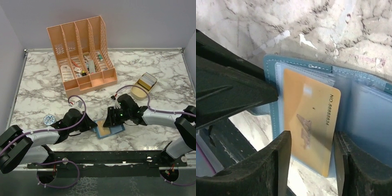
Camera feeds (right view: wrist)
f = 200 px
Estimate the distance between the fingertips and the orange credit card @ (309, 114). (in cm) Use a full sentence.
The Euclidean distance from the gripper fingertips to the orange credit card @ (309, 114) is 1.6 cm.
